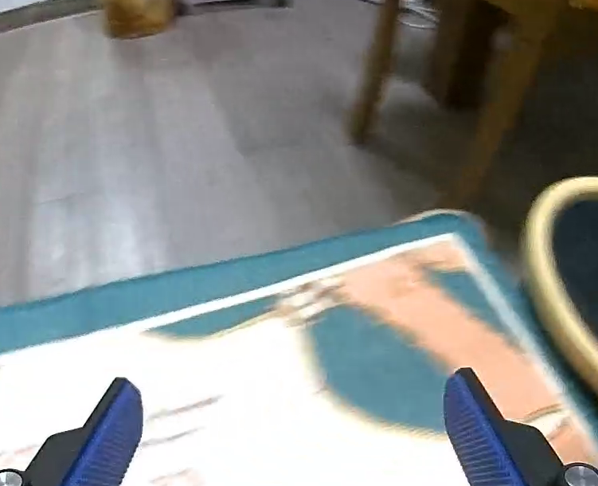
the spot at pixel [244, 187] z-depth: 75.9 cm.
depth reading for the spot at pixel [142, 18]: 111.9 cm.
distance camera to the spot at pixel [413, 127]: 91.5 cm.
farther one between the spot at pixel [288, 233] and the spot at pixel [178, 353]: The spot at pixel [288, 233].
